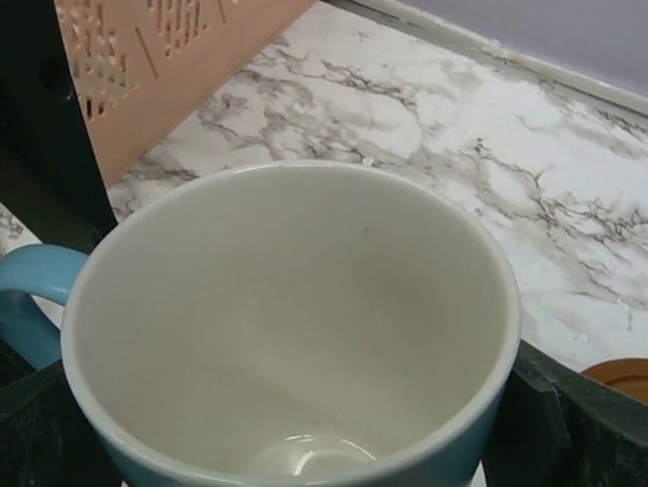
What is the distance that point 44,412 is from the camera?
93mm

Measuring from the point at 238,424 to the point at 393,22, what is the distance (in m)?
0.466

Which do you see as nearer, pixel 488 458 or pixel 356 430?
pixel 488 458

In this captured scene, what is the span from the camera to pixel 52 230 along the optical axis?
6.27 inches

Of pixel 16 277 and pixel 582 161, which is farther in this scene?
pixel 582 161

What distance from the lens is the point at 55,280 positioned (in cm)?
12.2

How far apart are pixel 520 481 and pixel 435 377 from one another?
35 millimetres

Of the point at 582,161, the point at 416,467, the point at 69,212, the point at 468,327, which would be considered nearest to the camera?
the point at 416,467

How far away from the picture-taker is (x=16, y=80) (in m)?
0.122

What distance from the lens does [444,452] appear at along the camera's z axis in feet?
0.277

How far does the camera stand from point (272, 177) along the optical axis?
0.452 feet

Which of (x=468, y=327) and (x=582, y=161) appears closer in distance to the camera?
(x=468, y=327)

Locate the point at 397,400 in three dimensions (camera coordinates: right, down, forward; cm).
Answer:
(1.9, 4.1, 15.1)

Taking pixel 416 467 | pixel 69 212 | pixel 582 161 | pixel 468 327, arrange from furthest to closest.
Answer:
pixel 582 161
pixel 69 212
pixel 468 327
pixel 416 467

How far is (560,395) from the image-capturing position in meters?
0.093

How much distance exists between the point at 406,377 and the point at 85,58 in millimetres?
335

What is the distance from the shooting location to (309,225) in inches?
5.67

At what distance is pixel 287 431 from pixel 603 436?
0.104 meters

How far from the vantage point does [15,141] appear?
13.5 centimetres

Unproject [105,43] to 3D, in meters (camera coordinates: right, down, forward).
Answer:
(-0.147, -0.134, 0.393)

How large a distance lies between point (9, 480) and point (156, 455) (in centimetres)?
2.2

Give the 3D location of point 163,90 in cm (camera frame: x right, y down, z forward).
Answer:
(-12.4, -11.8, 45.2)

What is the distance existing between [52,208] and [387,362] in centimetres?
9.4
